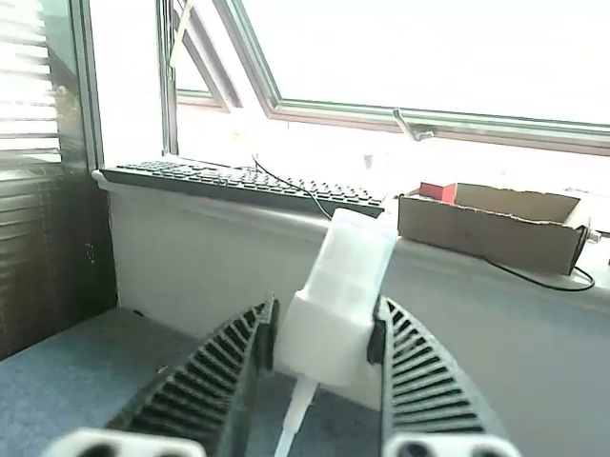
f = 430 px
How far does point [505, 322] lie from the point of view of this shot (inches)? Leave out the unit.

19.2

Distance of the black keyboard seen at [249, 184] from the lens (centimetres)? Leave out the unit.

59.2

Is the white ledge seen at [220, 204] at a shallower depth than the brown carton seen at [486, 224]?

no

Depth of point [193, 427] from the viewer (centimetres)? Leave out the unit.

7.8

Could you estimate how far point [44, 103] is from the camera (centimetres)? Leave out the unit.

69.2

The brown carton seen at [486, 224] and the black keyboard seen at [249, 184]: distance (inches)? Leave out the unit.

12.3

